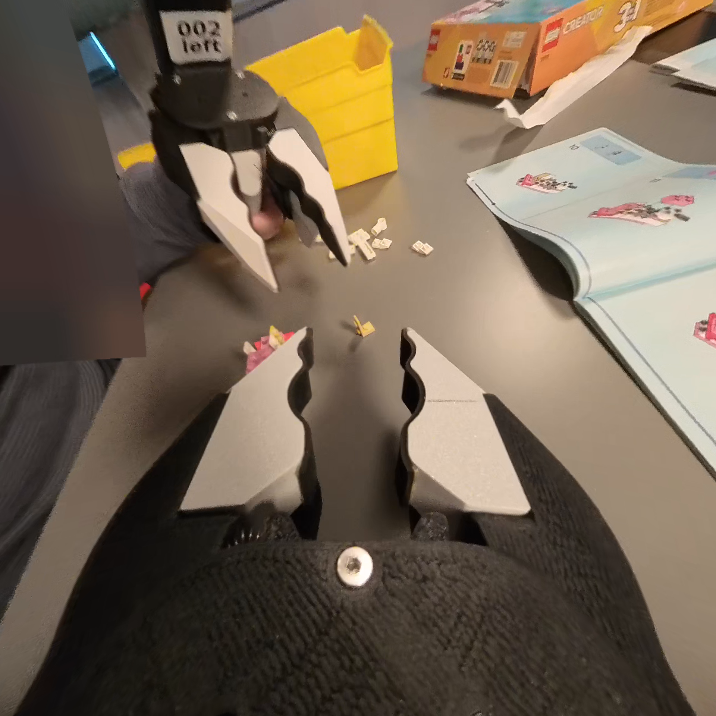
Question: Can you tell how far point 216,415 is from the camera? A rough figure will do. Don't use digits.
Answer: Nine centimetres.

Question: Can you tell how far point 672,52 is from the camera? A rough figure will do. Don't use digits.
Answer: Thirty-two centimetres.

Question: Can you tell how far point 145,88 is from the camera? A rough figure will do. Don't use digits.
Answer: Two hundred eight centimetres.

Question: Can you tell how far point 583,216 is from the camera? A rough figure will do. Don't use digits.
Answer: Twenty centimetres.

Question: Can you tell how far point 295,269 is from the camera? A rough figure will do. Don't use digits.
Answer: Twenty-eight centimetres.

Question: Can you tell how far point 242,237 is from the camera? A rough figure will do. Don't use digits.
Answer: Seventeen centimetres.

